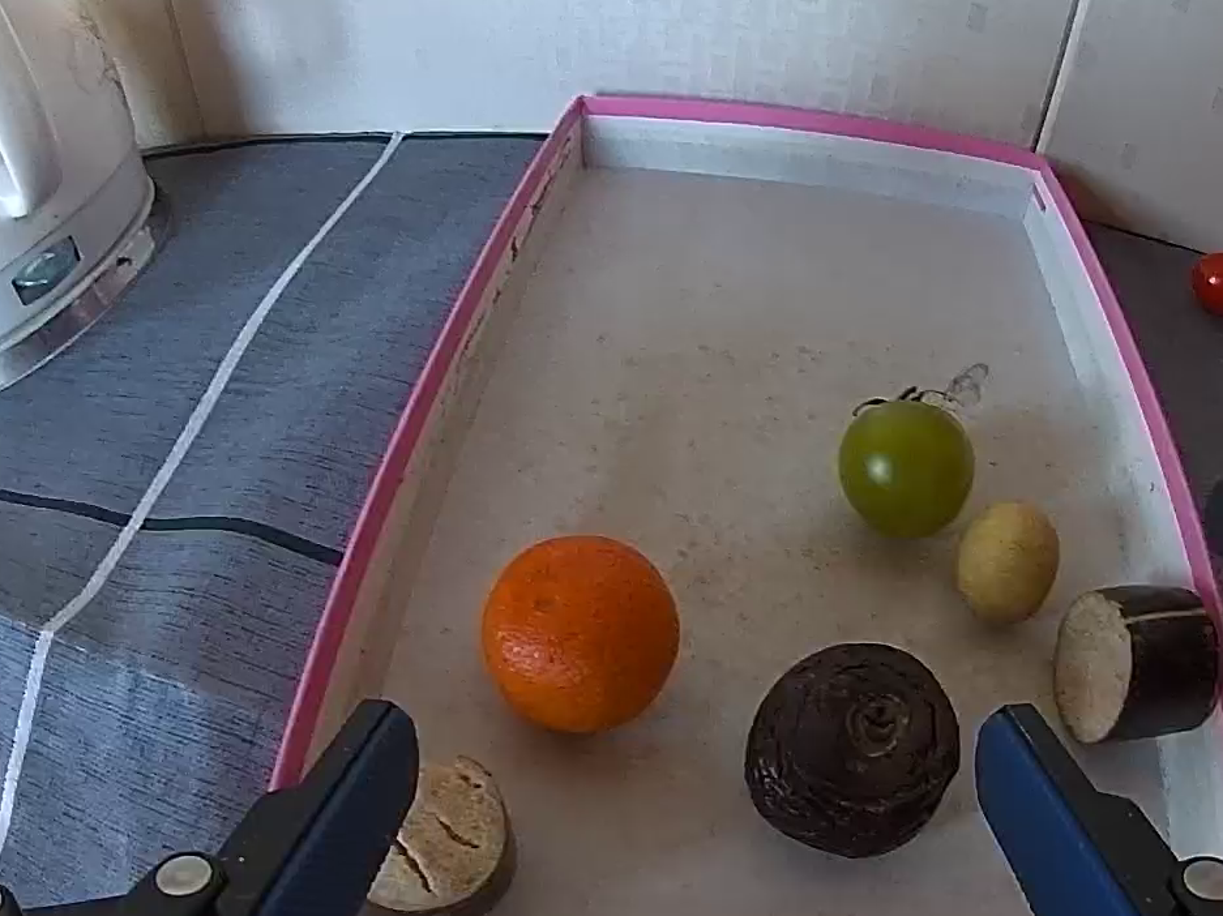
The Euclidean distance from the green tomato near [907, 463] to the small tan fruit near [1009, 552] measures 1.2 inches.
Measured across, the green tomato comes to 1.3 inches.
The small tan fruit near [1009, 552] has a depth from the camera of 6.6 inches.
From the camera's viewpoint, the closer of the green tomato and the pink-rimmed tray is the green tomato.
